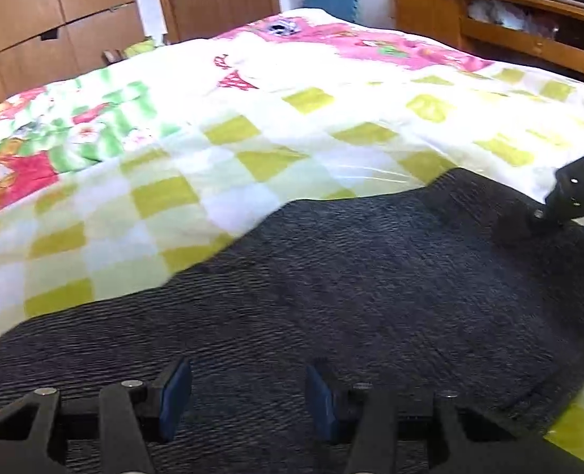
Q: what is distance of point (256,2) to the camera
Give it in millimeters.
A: About 2648 mm from the camera.
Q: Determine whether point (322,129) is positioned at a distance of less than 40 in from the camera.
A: yes
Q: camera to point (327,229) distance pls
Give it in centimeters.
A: About 24.5 cm.
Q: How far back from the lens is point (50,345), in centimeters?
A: Its depth is about 18.1 cm.
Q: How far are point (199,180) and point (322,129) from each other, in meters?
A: It comes to 0.158 m.
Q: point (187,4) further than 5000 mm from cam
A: no
